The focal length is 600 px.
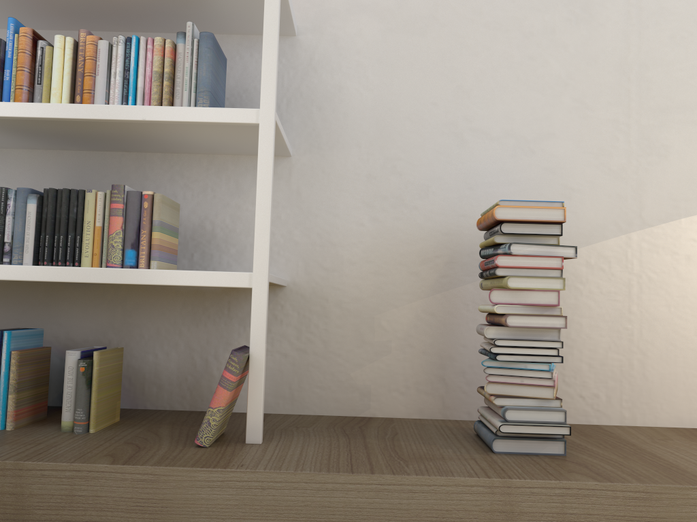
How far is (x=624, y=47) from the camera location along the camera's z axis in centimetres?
217

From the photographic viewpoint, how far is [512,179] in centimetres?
214

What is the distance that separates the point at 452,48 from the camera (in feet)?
7.15

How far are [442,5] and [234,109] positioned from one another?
96 centimetres

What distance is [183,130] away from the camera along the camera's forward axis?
1869 millimetres

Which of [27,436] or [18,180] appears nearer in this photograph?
[27,436]

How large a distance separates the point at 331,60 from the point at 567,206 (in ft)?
3.25

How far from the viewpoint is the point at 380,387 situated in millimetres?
2097

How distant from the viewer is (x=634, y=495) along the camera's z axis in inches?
53.9

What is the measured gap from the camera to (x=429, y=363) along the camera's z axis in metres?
2.10

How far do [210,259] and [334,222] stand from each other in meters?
0.46

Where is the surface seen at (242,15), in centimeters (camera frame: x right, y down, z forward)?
(-36, -83, 204)

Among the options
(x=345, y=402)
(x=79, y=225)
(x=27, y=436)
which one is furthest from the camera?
(x=345, y=402)

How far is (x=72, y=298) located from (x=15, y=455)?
786 mm

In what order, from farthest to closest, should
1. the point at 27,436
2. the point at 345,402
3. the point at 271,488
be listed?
the point at 345,402 → the point at 27,436 → the point at 271,488

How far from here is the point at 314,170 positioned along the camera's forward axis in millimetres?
2155

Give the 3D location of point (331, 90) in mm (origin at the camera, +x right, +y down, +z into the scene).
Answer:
(-62, -616, 2173)

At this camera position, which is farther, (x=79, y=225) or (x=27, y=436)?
(x=79, y=225)

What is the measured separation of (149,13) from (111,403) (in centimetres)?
129

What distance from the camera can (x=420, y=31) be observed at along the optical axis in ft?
7.17

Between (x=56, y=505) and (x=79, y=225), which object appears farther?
(x=79, y=225)

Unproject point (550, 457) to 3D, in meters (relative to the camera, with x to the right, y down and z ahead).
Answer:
(0.53, 0.52, 1.59)

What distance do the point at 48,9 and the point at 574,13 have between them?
1.84m
